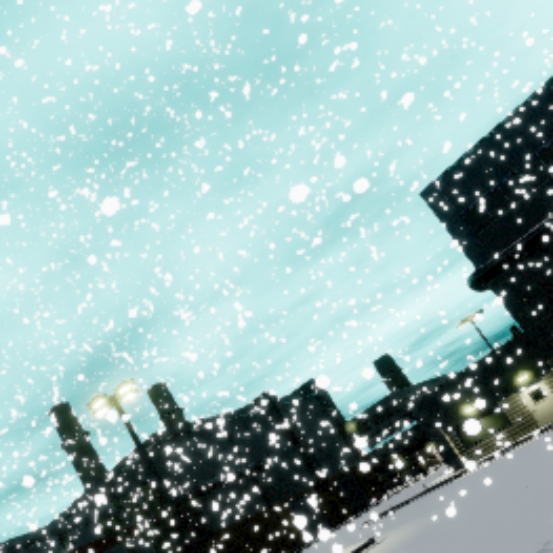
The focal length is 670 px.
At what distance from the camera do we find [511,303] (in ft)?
134

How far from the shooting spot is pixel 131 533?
5148 cm

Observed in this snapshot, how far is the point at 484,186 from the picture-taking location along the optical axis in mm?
42100

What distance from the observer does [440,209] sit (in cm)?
4313

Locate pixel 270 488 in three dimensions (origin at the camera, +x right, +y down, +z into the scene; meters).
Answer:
(-0.84, 22.39, 68.19)

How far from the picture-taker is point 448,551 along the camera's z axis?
1362 cm

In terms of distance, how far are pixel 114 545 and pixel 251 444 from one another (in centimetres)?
2371

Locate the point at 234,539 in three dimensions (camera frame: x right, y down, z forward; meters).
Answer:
(-3.96, 24.72, 59.79)

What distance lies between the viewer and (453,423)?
4260cm

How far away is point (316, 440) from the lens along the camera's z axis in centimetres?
7989

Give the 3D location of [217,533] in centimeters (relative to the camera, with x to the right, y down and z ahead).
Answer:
(-538, 2351, 5813)

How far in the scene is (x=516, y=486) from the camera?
62.9 ft

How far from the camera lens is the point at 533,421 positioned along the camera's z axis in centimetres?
4032
